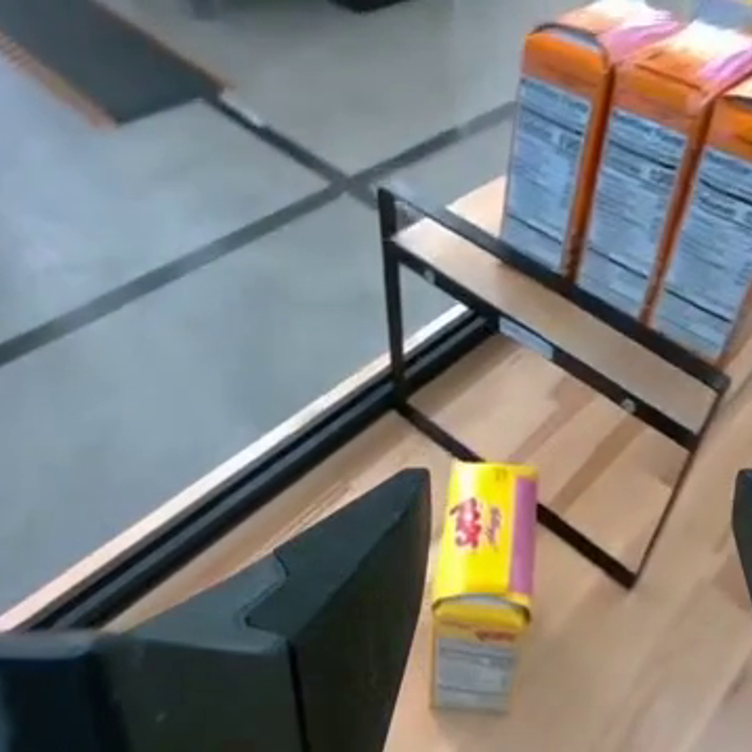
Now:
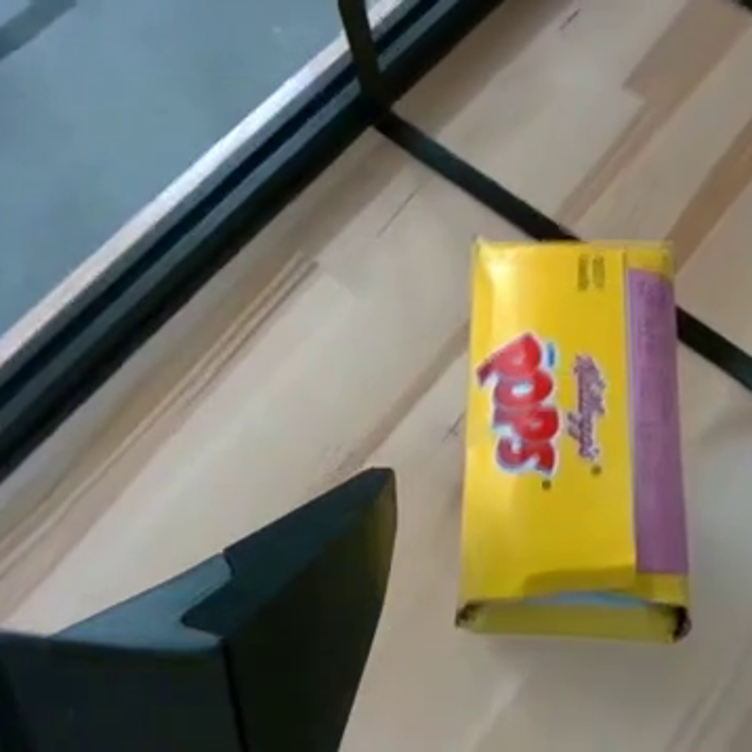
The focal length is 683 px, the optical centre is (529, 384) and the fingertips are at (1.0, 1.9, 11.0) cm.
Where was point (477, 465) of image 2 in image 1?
[446, 545]
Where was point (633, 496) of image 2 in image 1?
[510, 560]
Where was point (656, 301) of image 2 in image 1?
[528, 488]
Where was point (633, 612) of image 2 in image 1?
[505, 609]
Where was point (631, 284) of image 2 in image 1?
[517, 481]
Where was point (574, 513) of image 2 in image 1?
[484, 564]
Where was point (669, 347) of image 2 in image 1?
[533, 507]
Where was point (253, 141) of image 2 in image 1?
[328, 410]
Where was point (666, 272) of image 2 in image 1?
[535, 478]
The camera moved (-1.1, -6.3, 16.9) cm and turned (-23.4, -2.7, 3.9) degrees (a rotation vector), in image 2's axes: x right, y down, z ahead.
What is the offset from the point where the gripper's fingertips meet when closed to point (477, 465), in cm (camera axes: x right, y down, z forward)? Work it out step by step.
Same point in image 1: (446, 545)
Lens distortion: small
With the camera's turn undone = (446, 545) rotated by (23.4, 2.7, -3.9) degrees = (481, 266)
Parallax in y = 266 - 465 = -199 px
Pixels from centre = 266 - 384 = -118 px
Depth = (focal length * move down - pixels from centre * move ahead) / parallax = (683 * (-6.3) - (-118) * 16.9) / (-199) = (-4302.9 - (-1994.2)) / (-199) = -2308.7 / (-199) = 11.6 cm
Right of the camera = (x - centre x) * depth / focal length = (477 - 529) * 11.6 / 683 = -0.9 cm
Down from the camera = (y - centre y) * depth / focal length = (465 - 384) * 11.6 / 683 = 1.4 cm
Offset = (right, down, depth) - fingertips = (-0.9, 1.4, 11.6) - (1.0, 1.9, 11.0) = (-1.9, -0.5, 0.6) cm
Is that point where the fingertips would close? maybe
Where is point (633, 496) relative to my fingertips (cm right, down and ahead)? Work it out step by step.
Same point in image 1: (510, 560)
Lens distortion: small
With the camera's turn undone = (510, 560) rotated by (23.4, 2.7, -3.9) degrees = (545, 276)
Parallax in y = 276 - 496 = -220 px
Pixels from centre = 276 - 384 = -108 px
Depth = (focal length * move down - pixels from centre * move ahead) / parallax = (683 * (-6.3) - (-108) * 16.9) / (-220) = (-4302.9 - (-1825.2)) / (-220) = -2477.7 / (-220) = 11.3 cm
Right of the camera = (x - centre x) * depth / focal length = (633 - 529) * 11.3 / 683 = 1.7 cm
Down from the camera = (y - centre y) * depth / focal length = (496 - 384) * 11.3 / 683 = 1.9 cm
Offset = (right, down, depth) - fingertips = (1.7, 1.9, 11.3) - (1.0, 1.9, 11.0) = (0.7, 0.0, 0.3) cm
Is that point where the fingertips would close? yes
